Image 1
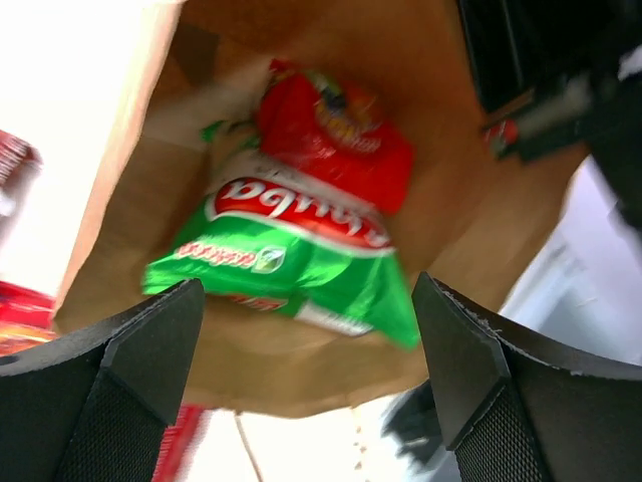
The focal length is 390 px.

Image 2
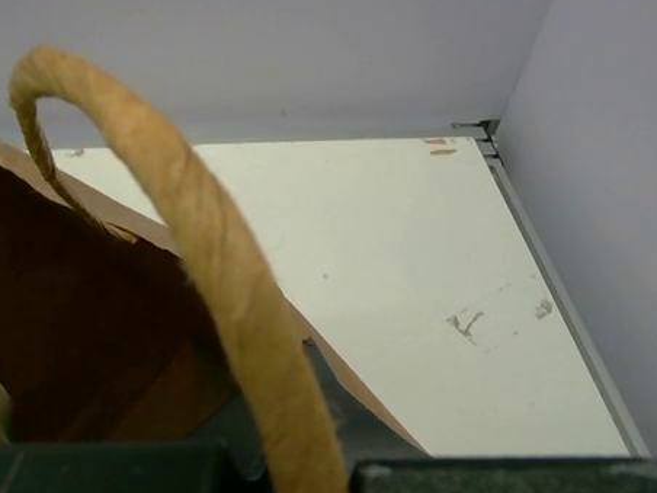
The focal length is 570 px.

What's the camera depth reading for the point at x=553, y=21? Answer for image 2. 61.7 centimeters
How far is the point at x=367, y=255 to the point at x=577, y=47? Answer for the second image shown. 29.3 centimeters
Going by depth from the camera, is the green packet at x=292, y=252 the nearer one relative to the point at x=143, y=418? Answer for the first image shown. no
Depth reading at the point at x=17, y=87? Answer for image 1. 36.3 centimeters
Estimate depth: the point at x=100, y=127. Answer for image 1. 38.5 centimeters
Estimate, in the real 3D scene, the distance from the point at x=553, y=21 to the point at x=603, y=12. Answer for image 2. 8.2 centimeters
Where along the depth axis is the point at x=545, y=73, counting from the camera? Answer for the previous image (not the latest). 14.2 centimeters
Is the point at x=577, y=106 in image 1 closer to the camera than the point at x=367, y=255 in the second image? yes
